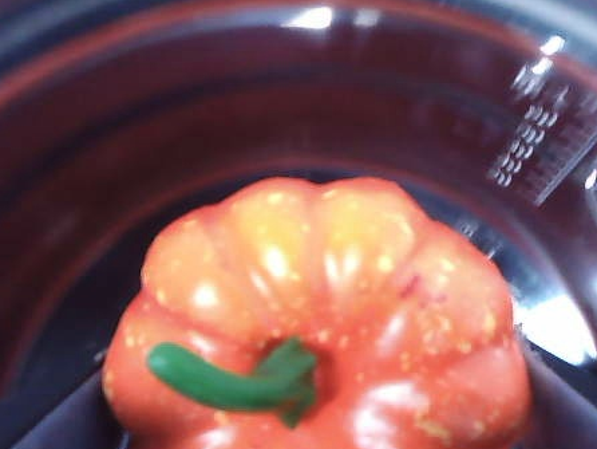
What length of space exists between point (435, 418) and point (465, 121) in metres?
0.099

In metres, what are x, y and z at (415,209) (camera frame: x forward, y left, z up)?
(0.118, -0.023, 0.003)

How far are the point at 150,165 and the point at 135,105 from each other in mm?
21

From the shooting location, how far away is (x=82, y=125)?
6.66 inches

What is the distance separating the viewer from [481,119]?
0.556 ft

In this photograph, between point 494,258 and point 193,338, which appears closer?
point 193,338

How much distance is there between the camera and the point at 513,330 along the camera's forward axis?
0.370ft

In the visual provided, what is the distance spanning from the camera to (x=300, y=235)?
0.107 m

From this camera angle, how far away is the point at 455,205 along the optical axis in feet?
0.632

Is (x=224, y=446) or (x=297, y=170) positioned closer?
(x=224, y=446)

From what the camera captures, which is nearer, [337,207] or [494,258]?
[337,207]

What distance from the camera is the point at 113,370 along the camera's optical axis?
0.108 metres

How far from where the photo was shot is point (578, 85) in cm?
15.0

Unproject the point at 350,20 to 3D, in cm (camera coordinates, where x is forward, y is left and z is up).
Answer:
(16.1, -1.4, 5.4)

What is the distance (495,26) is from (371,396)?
0.101 metres

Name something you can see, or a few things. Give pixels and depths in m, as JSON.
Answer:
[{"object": "pot", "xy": [285, 60], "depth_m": 0.170}, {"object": "pumpkin", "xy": [324, 355], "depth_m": 0.103}]

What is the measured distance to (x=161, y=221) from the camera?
0.646ft

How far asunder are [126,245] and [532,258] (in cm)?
12.8
